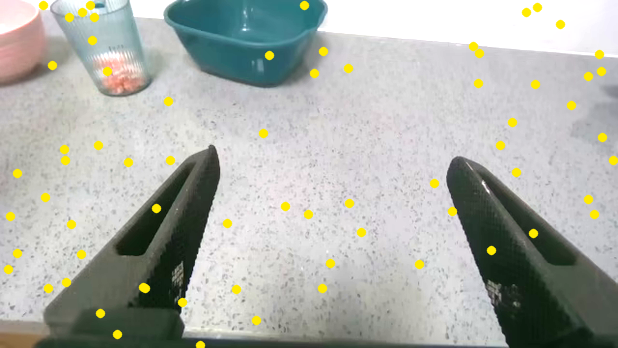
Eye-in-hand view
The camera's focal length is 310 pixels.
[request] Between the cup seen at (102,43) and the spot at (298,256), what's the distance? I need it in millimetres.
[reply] about 346 mm
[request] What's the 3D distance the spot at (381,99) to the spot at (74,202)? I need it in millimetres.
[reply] about 403 mm
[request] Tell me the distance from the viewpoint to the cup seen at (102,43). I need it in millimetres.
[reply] about 375 mm
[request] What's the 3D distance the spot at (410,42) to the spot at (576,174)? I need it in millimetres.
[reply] about 369 mm
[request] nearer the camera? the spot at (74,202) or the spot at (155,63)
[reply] the spot at (74,202)
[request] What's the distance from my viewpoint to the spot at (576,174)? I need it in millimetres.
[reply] about 385 mm
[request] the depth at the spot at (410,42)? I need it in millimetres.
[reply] about 610 mm
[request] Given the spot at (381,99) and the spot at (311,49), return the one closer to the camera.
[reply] the spot at (381,99)
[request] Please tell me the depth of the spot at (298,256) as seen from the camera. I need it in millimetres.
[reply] about 287 mm
